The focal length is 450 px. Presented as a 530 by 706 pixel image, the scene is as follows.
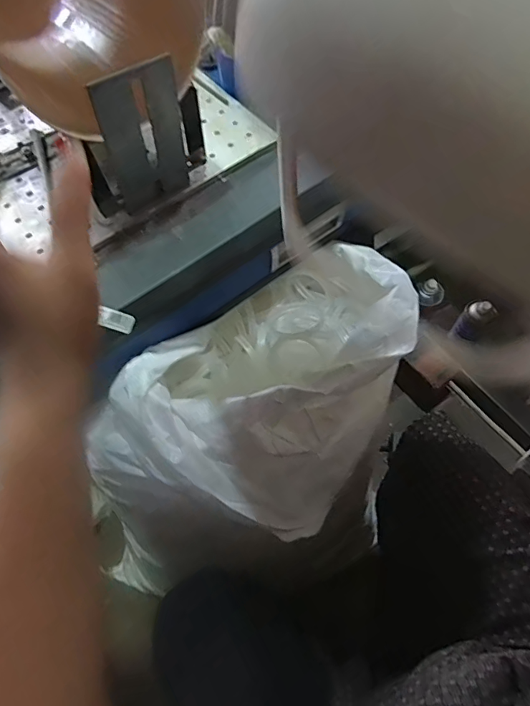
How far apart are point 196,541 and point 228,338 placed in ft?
0.81

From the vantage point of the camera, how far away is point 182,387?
495 mm

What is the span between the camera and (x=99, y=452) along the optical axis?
1.499 feet

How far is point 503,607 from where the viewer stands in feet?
1.46

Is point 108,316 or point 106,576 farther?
point 106,576

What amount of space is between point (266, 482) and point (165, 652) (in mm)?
214

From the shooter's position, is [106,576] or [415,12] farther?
[106,576]

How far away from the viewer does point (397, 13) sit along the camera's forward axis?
16.4cm

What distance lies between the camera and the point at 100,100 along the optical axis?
1.108 feet

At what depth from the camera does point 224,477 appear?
1.439 feet

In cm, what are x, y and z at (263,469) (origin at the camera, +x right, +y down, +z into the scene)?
(-0.1, 11.4, 43.8)

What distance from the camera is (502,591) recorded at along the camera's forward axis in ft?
1.48

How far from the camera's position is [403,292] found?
482 millimetres

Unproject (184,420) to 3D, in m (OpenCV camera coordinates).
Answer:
(-0.079, 0.066, 0.438)

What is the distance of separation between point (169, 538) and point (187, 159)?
417 mm

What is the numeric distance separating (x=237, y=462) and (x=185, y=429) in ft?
0.19

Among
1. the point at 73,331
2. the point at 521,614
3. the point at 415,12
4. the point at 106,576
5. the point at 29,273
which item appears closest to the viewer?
the point at 415,12

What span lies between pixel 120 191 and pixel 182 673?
488mm

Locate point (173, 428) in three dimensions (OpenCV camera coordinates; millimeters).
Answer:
(-85, 70, 416)

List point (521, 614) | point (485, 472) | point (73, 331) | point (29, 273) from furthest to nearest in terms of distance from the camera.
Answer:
point (485, 472) > point (521, 614) > point (73, 331) > point (29, 273)

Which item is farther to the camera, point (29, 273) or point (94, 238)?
point (94, 238)

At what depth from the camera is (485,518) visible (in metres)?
0.48

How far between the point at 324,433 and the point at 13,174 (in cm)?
41.7
